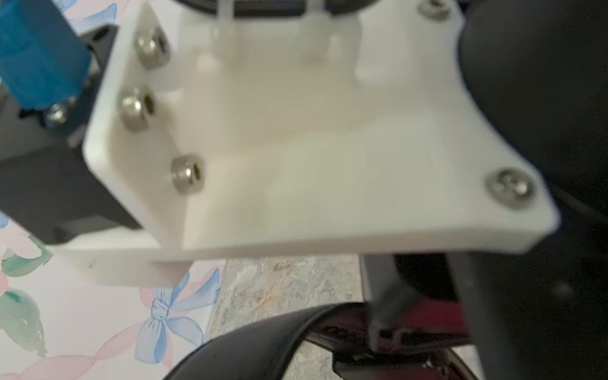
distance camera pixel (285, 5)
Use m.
0.072 m

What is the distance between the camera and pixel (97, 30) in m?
0.077 m

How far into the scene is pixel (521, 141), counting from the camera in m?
0.071 m

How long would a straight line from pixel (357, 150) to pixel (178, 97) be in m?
0.033 m

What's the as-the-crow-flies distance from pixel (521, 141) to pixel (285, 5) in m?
0.041 m

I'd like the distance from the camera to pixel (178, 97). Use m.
0.073 m

